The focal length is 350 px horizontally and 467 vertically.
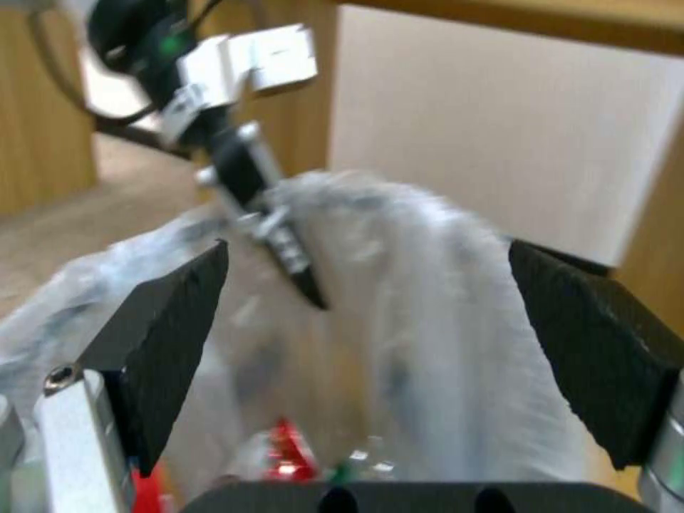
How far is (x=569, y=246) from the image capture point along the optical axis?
87.9 centimetres

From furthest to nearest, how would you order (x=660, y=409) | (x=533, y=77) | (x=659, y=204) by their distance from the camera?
(x=533, y=77) → (x=659, y=204) → (x=660, y=409)

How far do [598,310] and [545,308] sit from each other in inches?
0.78

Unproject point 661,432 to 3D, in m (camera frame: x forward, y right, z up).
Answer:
(0.072, 0.067, -0.027)

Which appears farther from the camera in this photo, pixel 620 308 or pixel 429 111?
pixel 429 111

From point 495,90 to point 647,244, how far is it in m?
0.426

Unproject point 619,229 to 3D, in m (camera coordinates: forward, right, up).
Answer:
(0.828, 0.666, 0.049)

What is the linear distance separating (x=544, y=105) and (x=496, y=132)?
0.112m

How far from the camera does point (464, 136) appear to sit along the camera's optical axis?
900 millimetres

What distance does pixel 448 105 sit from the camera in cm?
89.4

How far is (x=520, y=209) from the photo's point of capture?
35.41 inches

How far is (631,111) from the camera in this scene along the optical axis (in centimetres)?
75.9

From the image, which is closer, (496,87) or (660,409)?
(660,409)

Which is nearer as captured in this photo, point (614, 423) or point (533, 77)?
point (614, 423)

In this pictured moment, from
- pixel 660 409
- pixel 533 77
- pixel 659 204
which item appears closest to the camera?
pixel 660 409

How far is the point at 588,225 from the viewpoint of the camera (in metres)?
0.850

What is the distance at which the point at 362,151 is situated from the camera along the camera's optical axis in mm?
1012

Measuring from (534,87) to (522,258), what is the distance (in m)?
0.854

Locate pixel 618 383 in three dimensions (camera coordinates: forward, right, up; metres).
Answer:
(0.079, 0.063, -0.022)

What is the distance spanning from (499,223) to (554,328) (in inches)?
35.75

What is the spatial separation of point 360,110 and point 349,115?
36mm

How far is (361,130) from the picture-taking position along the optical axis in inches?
39.09

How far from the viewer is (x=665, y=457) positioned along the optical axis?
0.071 meters
